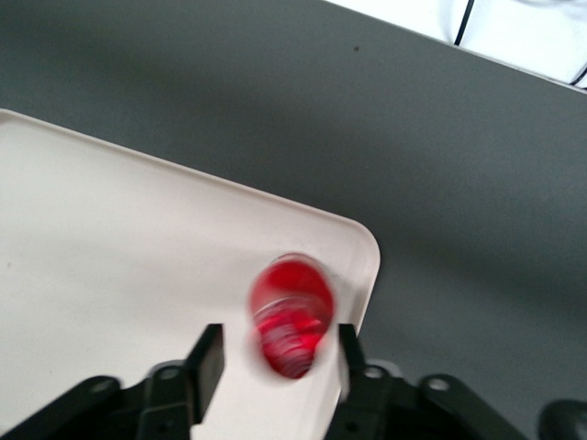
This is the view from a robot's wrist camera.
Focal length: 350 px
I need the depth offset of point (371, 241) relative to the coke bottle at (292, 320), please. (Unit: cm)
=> The gap is 15.8 cm.
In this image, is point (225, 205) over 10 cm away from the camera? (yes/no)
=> yes
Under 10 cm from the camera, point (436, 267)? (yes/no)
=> no
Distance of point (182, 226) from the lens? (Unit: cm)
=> 31.7 cm from the camera.
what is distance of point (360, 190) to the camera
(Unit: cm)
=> 32.7 cm.
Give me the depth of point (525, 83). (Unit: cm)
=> Somewhere near 34.1 cm.
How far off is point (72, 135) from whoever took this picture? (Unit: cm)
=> Depth: 31.9 cm.
